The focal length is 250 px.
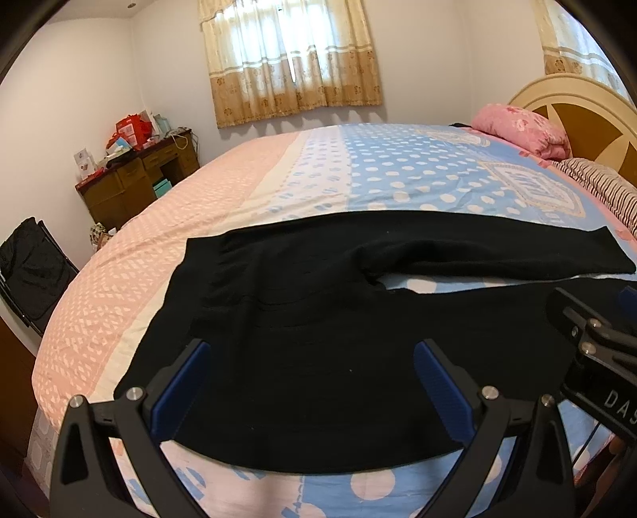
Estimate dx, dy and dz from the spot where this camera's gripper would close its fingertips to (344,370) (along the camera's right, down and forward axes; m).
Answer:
(0.025, 0.037, 0.037)

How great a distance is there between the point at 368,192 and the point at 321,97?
180.0cm

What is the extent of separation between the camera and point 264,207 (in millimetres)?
417

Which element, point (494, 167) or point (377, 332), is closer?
point (377, 332)

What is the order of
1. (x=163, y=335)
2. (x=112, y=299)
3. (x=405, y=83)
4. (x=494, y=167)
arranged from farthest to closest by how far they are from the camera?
(x=405, y=83) > (x=494, y=167) > (x=112, y=299) > (x=163, y=335)

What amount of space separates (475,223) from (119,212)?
198.9 centimetres

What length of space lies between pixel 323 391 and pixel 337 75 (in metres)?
2.241

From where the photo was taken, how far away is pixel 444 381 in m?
0.074

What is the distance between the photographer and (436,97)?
1.555 metres

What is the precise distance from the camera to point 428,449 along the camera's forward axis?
11.4 cm

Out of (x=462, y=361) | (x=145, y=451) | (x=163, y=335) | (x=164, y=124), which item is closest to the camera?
(x=145, y=451)

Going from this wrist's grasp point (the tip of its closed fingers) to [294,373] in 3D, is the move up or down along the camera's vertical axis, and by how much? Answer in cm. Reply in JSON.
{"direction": "down", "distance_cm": 4.0}

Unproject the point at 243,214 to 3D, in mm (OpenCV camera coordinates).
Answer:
(-117, -100, 406)

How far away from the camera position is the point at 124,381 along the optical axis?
0.508ft

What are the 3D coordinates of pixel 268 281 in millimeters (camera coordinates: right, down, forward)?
(-43, 10, 248)

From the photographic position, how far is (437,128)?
103.0 centimetres

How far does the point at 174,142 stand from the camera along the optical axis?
1.727m

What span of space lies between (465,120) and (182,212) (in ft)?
8.030

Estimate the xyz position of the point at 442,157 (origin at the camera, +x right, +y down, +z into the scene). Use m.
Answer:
(0.368, -0.322, 0.557)

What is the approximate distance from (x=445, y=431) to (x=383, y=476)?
0.167 feet

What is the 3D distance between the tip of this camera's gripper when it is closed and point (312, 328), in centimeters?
7.1

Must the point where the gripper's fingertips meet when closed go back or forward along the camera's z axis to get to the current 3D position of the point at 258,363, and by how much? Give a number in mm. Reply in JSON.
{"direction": "forward", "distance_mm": 47}

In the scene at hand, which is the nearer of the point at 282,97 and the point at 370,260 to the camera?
the point at 370,260

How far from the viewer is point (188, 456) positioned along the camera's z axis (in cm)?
12.4

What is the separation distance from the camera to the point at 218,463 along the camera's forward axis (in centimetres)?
12.4

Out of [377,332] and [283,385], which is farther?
[377,332]

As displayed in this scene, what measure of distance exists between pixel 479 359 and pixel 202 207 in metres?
0.529
